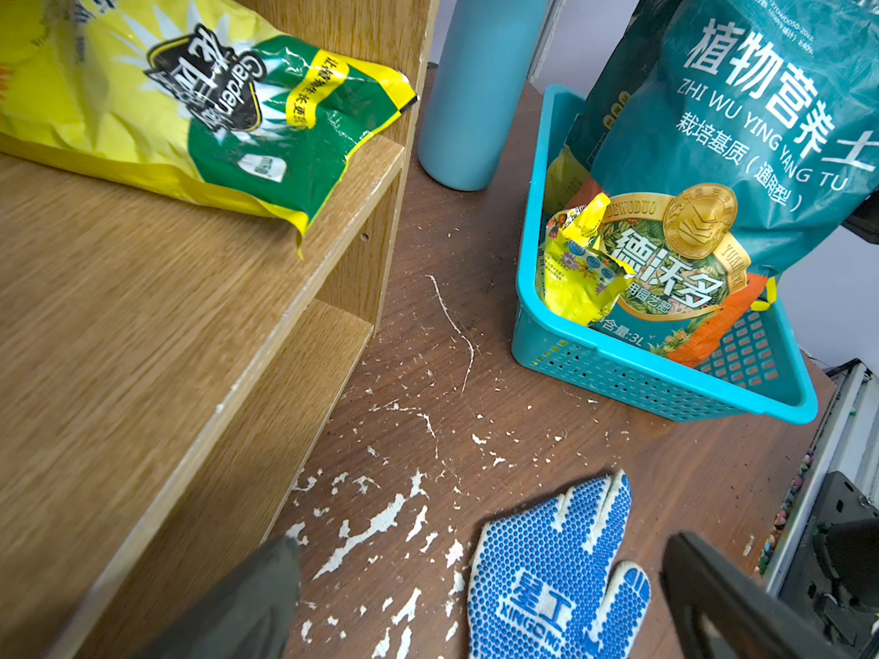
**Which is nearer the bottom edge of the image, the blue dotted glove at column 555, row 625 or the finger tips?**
The blue dotted glove at column 555, row 625.

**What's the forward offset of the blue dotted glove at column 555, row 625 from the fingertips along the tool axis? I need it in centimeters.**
About 8.4 cm.

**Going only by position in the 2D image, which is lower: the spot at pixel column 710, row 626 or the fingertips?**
The spot at pixel column 710, row 626.

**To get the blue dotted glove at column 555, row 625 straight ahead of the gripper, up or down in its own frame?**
Down.

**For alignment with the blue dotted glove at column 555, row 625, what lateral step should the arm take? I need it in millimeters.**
Right: 54 mm.

